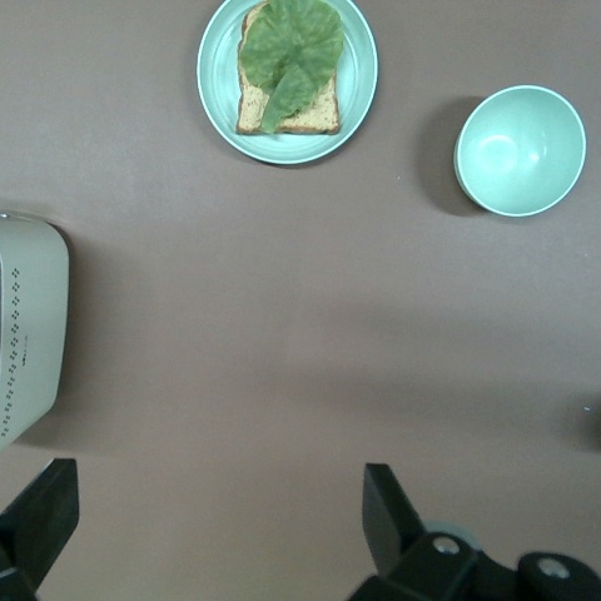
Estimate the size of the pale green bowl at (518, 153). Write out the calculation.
Physical span ≈ 13.1 cm
Edge pixels: (465, 123), (576, 178)
Span in pixels = √((576 - 465)² + (178 - 123)²) = 124 px
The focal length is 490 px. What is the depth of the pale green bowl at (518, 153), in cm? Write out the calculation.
Distance = focal length × physical span / span in pixels = 490 × 13.1 / 124 = 51.8 cm
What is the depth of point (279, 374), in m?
0.61
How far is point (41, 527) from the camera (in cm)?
12.6
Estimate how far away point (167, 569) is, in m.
0.65
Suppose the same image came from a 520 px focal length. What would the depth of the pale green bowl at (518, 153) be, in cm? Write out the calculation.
Distance = focal length × physical span / span in pixels = 520 × 13.1 / 124 = 54.9 cm
